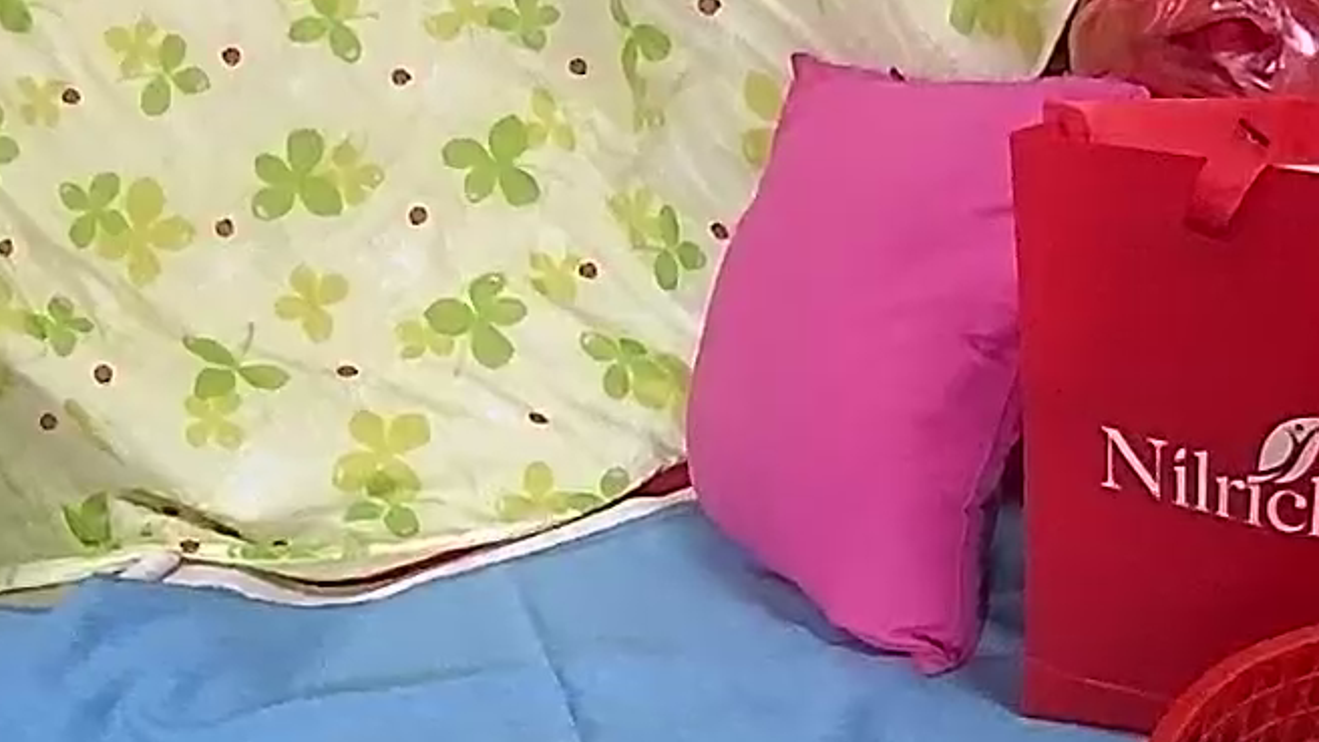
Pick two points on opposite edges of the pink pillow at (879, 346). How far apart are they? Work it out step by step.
Real span ≈ 35.8 cm
Edges: (806, 592), (958, 83)
Apparent span = √((958 - 806)² + (592 - 83)²) = 531 px
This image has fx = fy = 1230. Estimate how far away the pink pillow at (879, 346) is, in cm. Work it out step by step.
Depth = focal length · real span / apparent span = 1230 · 35.8 / 531 = 82.9 cm
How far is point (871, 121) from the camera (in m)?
0.842
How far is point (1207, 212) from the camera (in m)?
0.462
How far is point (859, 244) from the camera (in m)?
0.803
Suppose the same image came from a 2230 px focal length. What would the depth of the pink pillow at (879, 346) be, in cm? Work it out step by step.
Depth = focal length · real span / apparent span = 2230 · 35.8 / 531 = 150.3 cm
